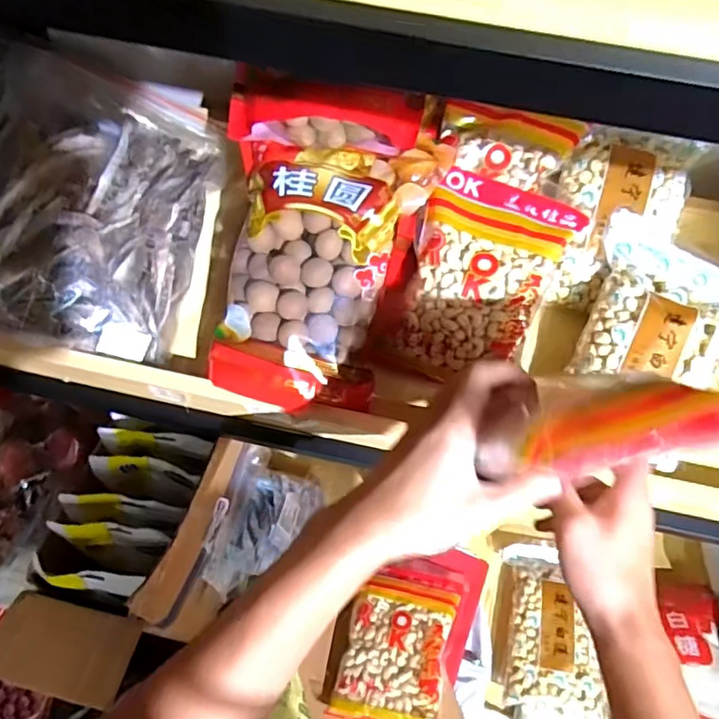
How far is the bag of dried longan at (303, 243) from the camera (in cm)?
51.3
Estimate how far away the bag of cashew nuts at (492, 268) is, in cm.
55.1
